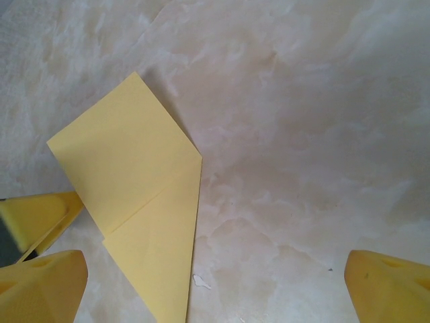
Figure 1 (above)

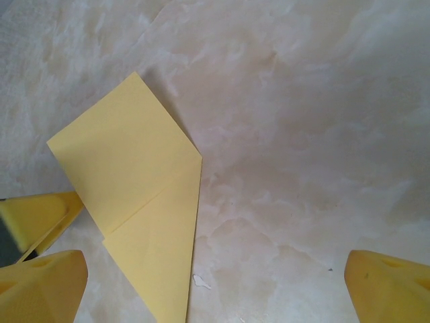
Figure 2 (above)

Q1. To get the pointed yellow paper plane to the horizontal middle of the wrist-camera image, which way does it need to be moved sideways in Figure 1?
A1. right

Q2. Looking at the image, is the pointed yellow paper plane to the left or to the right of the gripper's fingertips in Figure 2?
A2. left

